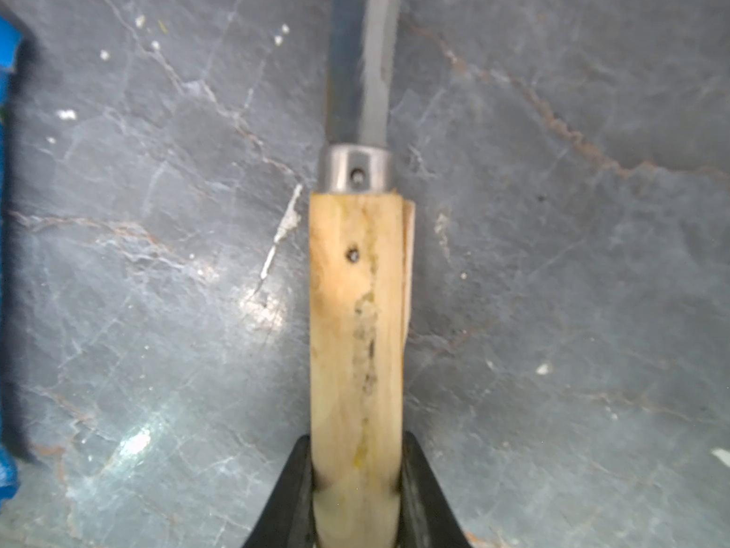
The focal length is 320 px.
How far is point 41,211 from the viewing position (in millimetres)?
82

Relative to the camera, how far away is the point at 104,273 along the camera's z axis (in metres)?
0.09

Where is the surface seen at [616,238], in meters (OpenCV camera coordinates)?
(0.065, -0.009, 0.082)

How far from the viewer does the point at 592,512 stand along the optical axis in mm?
102

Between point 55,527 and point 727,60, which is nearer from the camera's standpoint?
point 727,60

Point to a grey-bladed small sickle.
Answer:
[356, 308]

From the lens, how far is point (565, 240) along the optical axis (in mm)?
83

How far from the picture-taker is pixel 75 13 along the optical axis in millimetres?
72

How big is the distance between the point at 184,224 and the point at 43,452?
0.289ft

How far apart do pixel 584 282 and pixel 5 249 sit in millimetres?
158

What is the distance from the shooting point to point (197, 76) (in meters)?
0.07

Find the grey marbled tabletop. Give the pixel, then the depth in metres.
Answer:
(596, 284), 0.085 metres

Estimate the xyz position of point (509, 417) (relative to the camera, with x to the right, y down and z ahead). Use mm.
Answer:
(43, 40, 95)

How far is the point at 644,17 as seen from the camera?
71 mm

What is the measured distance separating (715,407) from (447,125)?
108 millimetres

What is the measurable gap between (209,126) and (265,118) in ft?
0.05

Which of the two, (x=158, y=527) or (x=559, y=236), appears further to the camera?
(x=158, y=527)

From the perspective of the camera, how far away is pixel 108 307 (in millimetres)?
88
